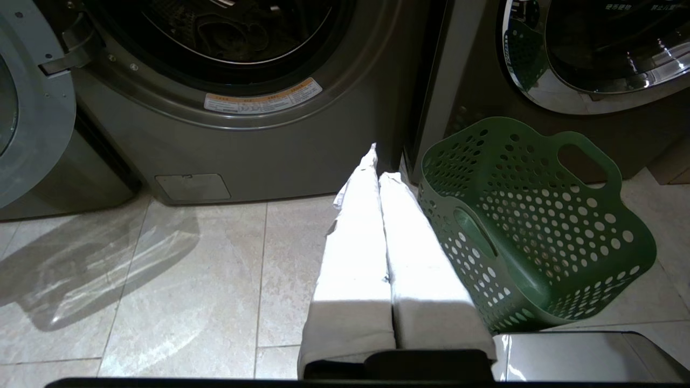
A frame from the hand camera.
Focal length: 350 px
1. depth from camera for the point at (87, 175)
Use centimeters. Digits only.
82.9
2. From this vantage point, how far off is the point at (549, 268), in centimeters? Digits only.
79.2
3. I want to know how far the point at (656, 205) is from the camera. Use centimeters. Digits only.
95.1
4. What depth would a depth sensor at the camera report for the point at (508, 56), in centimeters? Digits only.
62.3
